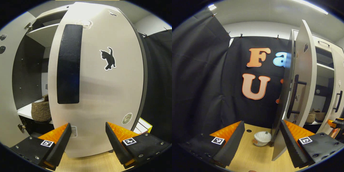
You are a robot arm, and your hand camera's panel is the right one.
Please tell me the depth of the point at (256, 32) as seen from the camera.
Around 95.5 centimeters.
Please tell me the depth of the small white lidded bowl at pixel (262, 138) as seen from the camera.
Around 42.1 centimeters.
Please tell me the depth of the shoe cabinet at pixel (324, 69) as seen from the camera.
Around 41.0 centimeters.
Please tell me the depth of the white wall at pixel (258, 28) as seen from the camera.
Around 96.3 centimeters.
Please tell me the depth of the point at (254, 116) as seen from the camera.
Around 85.4 centimeters.
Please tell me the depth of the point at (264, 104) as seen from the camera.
Around 83.5 centimeters.
